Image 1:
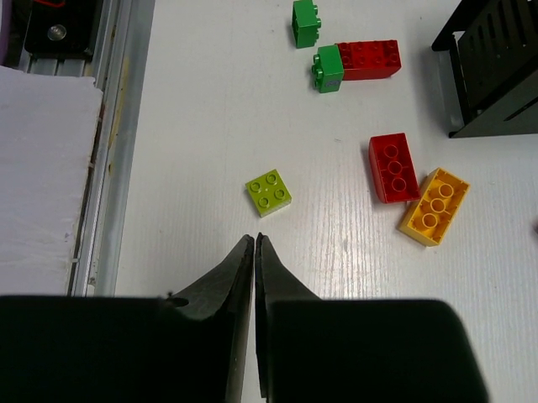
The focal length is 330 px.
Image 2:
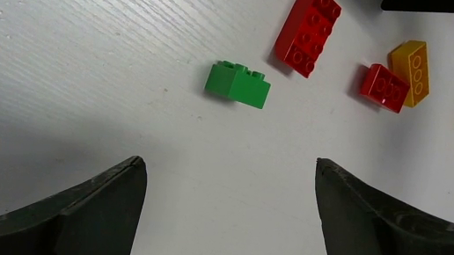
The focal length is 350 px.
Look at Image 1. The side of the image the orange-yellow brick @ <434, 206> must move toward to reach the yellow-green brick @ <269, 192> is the left.
